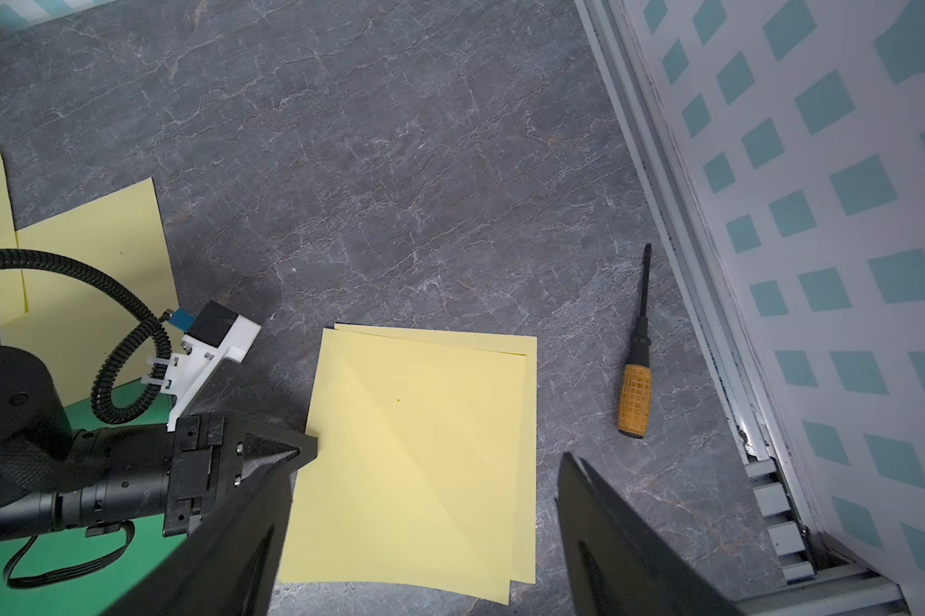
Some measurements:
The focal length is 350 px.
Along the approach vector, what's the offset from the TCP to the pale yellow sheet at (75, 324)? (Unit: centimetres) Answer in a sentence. In the pointing direction, the distance still to close between the jaws and the pale yellow sheet at (75, 324) is 24.2 cm.
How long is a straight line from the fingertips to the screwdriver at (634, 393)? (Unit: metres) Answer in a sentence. Measured from the fingertips, the screwdriver at (634, 393) is 0.274 m away.
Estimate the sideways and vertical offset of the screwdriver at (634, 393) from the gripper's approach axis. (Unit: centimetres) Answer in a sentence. To center the screwdriver at (634, 393) on the tool axis, the gripper moves 18.2 cm right and 11.5 cm down.
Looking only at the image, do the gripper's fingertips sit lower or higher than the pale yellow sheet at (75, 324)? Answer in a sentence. The gripper's fingertips are lower in the image.
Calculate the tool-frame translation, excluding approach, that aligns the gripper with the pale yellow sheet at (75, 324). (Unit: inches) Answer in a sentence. To line the gripper up with the pale yellow sheet at (75, 324) in its own frame, it should move 13.9 in left and 3.9 in down.
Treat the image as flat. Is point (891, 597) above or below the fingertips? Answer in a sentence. Point (891, 597) appears below the fingertips in the image.
